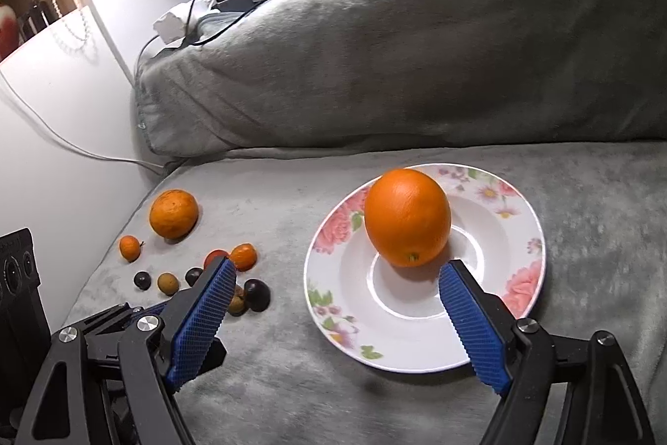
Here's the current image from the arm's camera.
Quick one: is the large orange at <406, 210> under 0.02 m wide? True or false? false
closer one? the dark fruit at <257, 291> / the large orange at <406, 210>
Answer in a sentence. Pretty sure it's the large orange.
